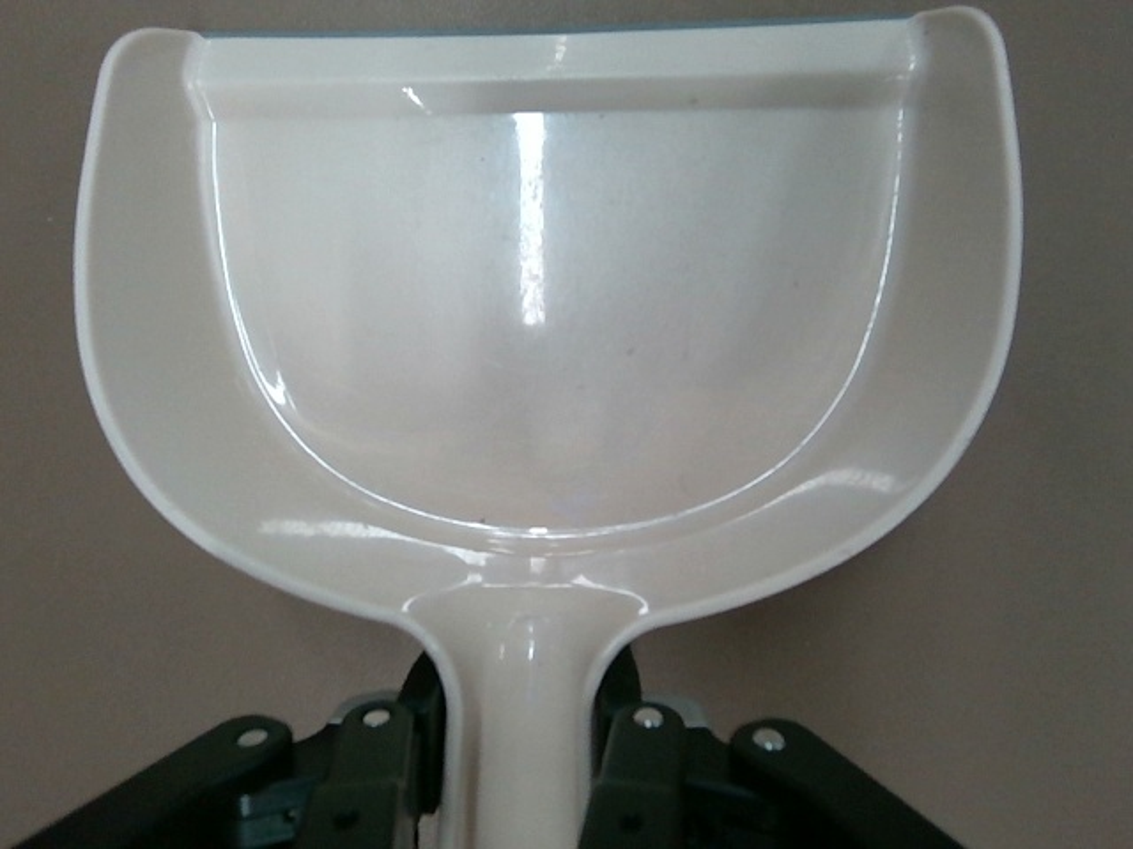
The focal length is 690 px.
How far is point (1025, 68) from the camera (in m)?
0.207
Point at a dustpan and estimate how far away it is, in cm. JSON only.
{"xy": [533, 349], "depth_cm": 20.0}
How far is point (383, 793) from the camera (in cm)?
9.1
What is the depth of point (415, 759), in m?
0.112
